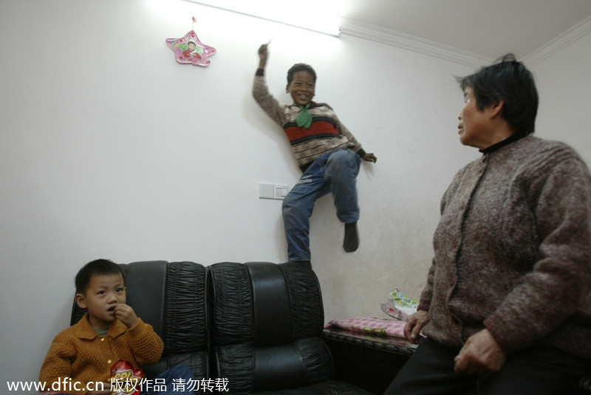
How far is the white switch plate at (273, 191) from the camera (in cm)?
214.6
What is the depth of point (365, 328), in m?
1.703
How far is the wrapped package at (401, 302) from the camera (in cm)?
192.1
